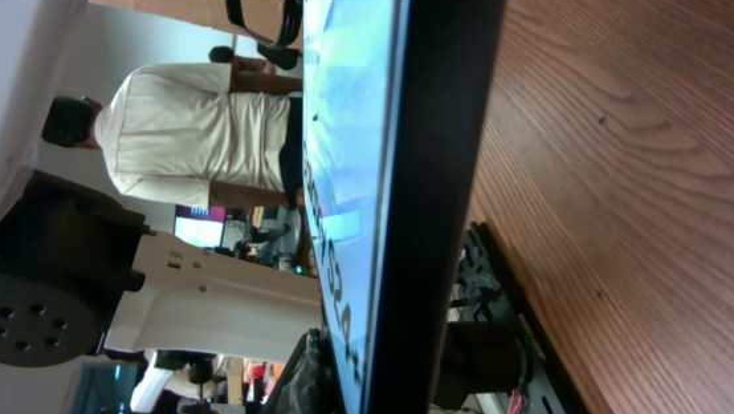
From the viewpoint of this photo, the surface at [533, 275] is 42.4 centimeters away.
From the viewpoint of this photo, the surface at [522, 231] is 44.4 centimeters away.
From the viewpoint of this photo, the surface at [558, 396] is 35.2 centimeters away.
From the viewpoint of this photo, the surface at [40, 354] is 23.9 centimeters away.
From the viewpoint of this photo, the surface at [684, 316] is 29.2 centimeters away.
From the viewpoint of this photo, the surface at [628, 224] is 33.5 centimeters away.
